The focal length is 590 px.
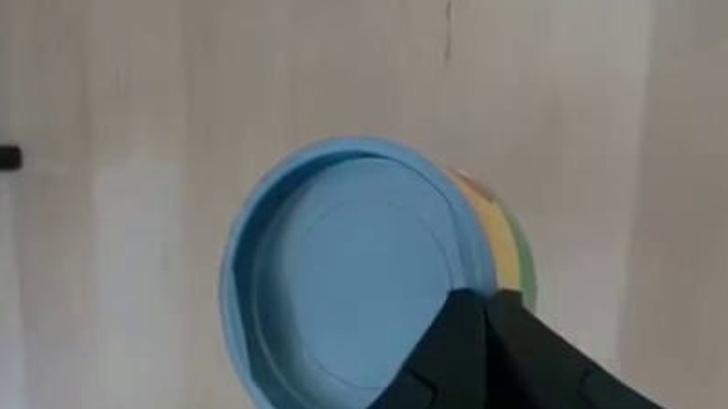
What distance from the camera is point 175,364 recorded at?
284mm

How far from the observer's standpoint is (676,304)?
21.5cm

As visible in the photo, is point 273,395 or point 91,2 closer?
point 273,395

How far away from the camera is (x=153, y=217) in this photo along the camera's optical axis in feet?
0.91

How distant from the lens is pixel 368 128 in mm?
241

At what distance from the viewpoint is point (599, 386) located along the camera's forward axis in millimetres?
65

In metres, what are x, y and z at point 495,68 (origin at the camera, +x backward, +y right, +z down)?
(-0.222, 0.051, -0.052)

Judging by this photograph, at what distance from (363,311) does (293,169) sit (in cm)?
3.3

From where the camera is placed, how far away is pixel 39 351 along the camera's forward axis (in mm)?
307

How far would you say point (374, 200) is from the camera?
0.405ft

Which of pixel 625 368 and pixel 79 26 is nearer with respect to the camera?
pixel 625 368

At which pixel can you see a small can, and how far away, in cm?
(353,286), 12.6 cm

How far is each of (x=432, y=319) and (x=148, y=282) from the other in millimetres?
200

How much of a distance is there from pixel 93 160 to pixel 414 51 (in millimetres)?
156

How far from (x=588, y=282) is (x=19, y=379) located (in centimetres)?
28.5

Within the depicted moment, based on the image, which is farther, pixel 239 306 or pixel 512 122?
pixel 512 122

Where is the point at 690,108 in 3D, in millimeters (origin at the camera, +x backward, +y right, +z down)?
(-204, 119, -35)

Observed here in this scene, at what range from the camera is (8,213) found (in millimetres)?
299
